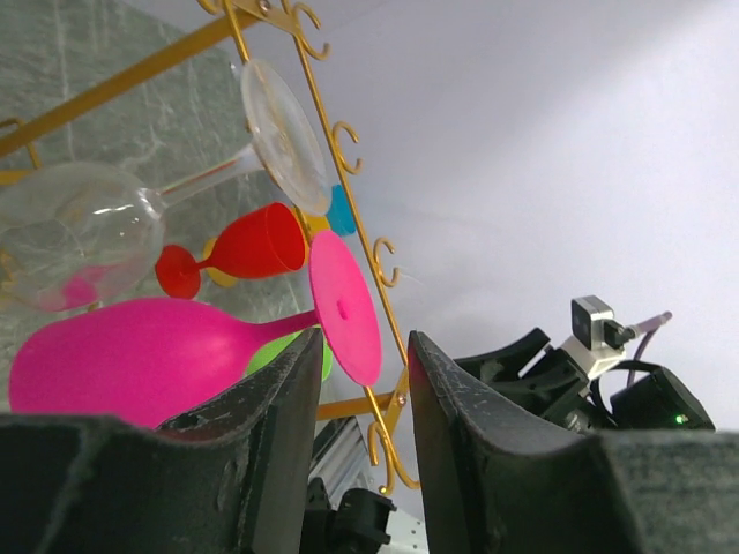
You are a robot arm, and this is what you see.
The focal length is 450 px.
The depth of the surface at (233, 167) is 201 mm.
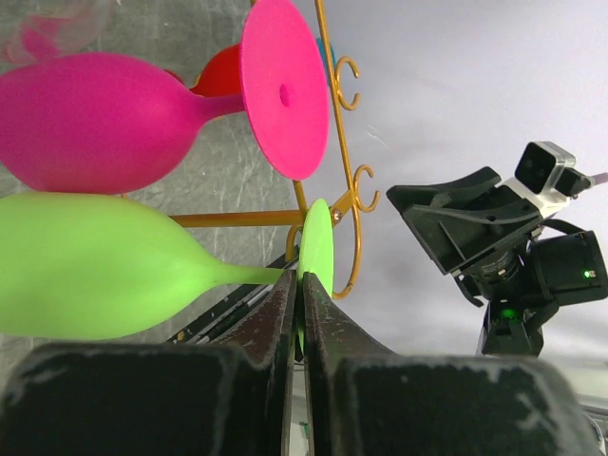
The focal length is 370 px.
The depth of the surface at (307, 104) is 176 mm.
